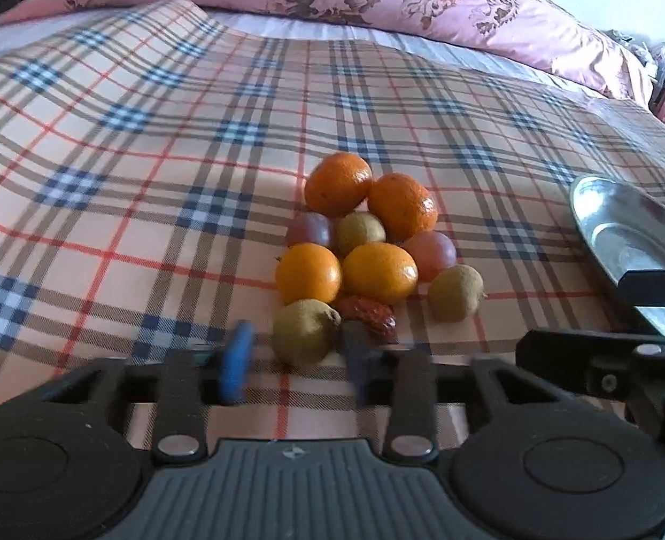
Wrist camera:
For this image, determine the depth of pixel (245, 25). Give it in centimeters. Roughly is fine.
Roughly 59cm.
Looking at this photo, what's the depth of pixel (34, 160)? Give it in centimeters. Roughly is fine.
Roughly 21cm.
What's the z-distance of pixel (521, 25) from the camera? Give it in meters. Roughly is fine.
Pixel (521, 25) sits about 0.71m away.
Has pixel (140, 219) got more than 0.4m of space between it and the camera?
no
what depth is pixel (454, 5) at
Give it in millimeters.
660mm from the camera.
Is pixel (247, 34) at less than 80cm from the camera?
yes
